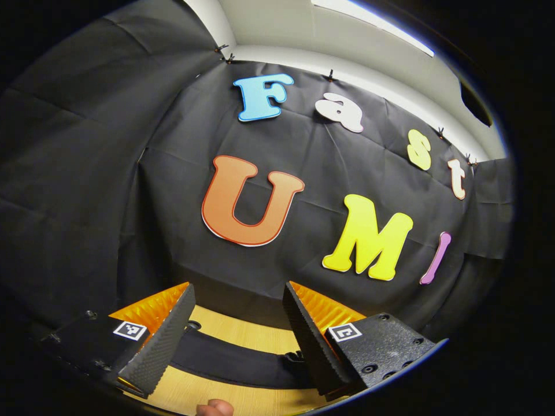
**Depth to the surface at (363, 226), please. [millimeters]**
580

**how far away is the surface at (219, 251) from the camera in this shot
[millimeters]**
539

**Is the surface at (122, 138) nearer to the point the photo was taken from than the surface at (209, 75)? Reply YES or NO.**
YES

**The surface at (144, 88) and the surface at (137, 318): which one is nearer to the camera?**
surface at (137, 318)

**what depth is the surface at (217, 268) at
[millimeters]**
538

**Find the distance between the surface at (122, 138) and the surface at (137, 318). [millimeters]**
598

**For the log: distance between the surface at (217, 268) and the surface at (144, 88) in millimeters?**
746

